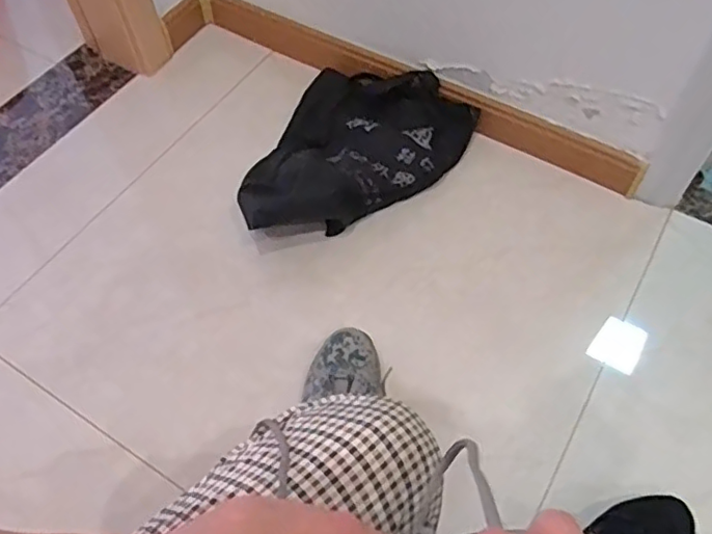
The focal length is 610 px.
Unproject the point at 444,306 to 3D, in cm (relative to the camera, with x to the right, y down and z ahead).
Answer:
(13.2, 6.0, 91.7)

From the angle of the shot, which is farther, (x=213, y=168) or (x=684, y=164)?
(x=213, y=168)

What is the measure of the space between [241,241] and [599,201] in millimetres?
591

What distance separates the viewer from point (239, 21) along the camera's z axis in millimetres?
1260

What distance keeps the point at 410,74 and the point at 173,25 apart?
20.68 inches

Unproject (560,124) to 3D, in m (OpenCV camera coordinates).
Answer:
(0.336, -0.234, 1.008)

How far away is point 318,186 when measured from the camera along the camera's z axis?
0.917 m

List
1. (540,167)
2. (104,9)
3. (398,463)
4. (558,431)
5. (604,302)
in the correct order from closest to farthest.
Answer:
(398,463)
(558,431)
(604,302)
(540,167)
(104,9)

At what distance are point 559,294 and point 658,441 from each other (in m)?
0.241

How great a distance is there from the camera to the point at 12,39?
1.522 meters

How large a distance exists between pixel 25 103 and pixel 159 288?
56.8cm

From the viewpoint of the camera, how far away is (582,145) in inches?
39.94

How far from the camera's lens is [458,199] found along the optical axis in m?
1.013

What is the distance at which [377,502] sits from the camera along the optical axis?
389 mm

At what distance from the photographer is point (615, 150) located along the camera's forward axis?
98.9cm

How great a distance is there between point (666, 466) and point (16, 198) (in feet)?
3.541

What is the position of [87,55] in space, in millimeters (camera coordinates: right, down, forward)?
(-557, -438, 1276)

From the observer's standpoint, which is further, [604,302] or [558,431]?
[604,302]

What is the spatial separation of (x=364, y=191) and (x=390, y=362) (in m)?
0.266

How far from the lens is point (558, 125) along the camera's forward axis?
1011 mm

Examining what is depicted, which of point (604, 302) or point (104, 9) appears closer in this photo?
point (604, 302)

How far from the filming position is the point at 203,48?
1.272 meters

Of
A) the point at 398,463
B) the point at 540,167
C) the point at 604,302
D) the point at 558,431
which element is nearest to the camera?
the point at 398,463
